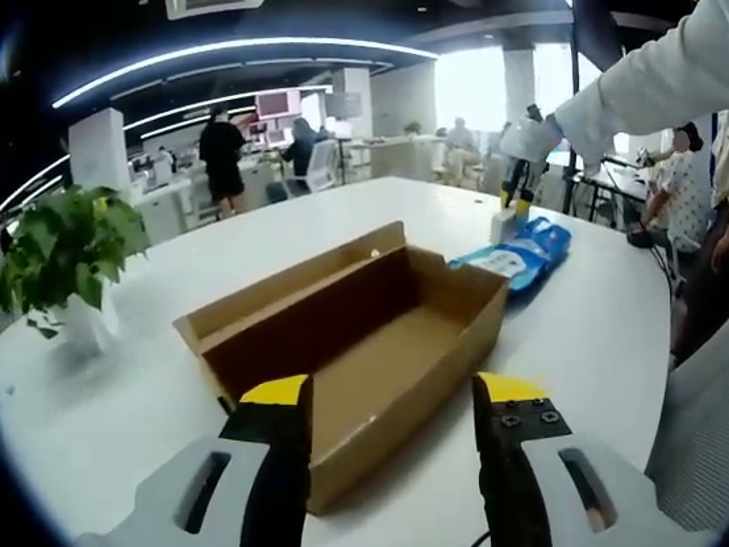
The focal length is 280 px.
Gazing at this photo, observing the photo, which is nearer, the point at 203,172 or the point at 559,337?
the point at 559,337

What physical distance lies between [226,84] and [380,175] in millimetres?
4103

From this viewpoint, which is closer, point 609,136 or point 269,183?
point 609,136

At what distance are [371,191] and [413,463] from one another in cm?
95.9

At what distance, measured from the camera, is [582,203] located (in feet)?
5.633

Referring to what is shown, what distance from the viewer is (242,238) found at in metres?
0.727

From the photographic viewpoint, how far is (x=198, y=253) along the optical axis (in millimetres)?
681

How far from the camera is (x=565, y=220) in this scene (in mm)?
629

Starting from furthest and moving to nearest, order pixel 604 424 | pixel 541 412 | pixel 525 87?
pixel 525 87, pixel 604 424, pixel 541 412

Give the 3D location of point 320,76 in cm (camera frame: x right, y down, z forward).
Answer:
(-122.2, -473.8, 549.4)

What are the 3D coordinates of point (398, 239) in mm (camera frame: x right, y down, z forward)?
(48, -48, 395)

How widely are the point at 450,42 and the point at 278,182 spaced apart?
13.582 ft

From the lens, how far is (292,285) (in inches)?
17.19

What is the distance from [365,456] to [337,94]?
3946 mm

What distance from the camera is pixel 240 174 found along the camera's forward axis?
2.484 meters

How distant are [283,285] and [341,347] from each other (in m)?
0.153

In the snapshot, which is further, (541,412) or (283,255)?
(283,255)

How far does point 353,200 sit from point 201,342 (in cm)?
73.2

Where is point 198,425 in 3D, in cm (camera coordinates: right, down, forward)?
(-19.3, 17.3, 23.9)

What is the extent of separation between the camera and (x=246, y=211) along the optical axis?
8.805ft

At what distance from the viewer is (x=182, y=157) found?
14.878ft

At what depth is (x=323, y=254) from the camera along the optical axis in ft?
1.551

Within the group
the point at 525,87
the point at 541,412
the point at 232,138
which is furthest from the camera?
the point at 525,87
